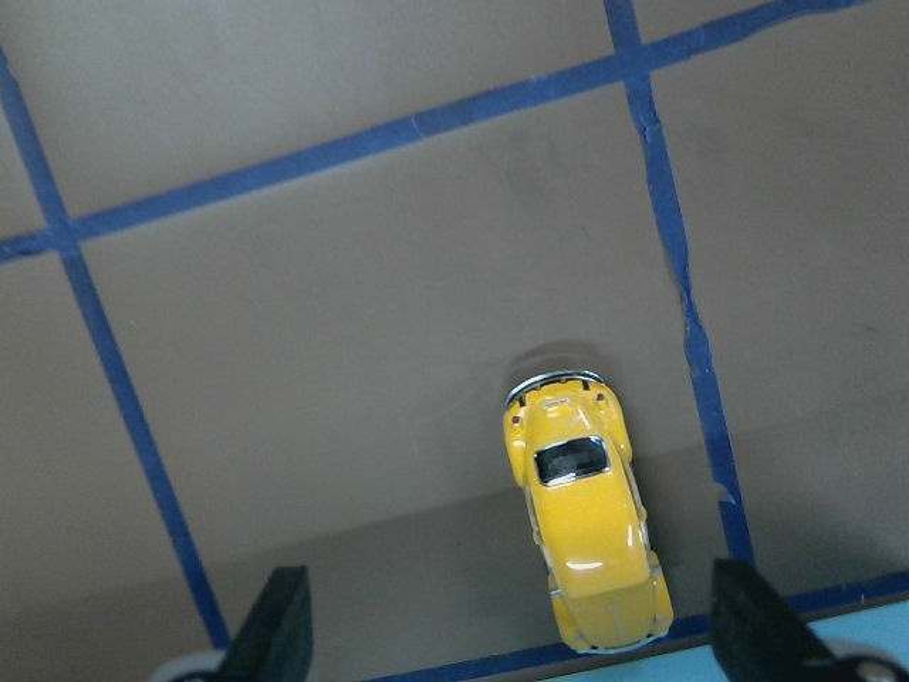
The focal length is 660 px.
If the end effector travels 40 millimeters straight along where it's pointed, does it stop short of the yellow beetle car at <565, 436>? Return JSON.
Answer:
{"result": true}
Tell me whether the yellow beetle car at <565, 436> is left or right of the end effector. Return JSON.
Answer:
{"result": "right"}
